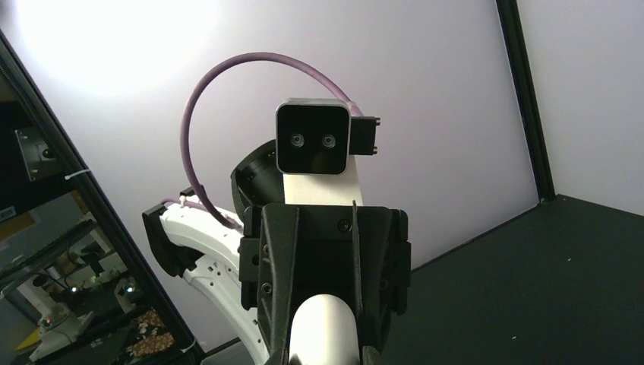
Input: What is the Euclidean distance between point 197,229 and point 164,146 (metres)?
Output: 0.370
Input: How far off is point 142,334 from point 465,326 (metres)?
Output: 0.924
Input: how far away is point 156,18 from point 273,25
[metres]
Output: 0.230
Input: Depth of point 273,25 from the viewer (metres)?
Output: 0.693
